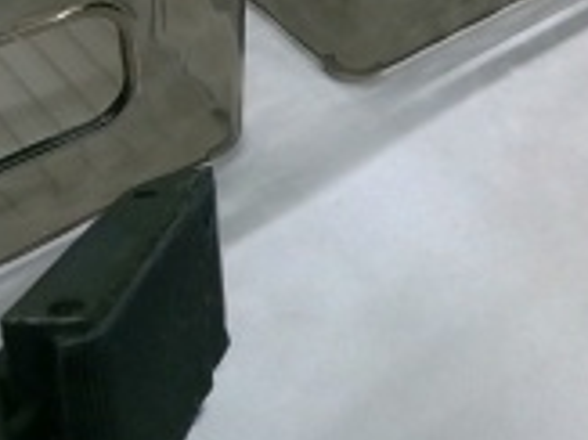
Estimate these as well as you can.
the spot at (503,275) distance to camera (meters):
0.194
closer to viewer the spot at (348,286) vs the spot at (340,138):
spot at (348,286)
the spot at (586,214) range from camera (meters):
0.207
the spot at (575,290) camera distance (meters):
0.191
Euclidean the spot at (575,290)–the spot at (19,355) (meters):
0.152
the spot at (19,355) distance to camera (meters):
0.072
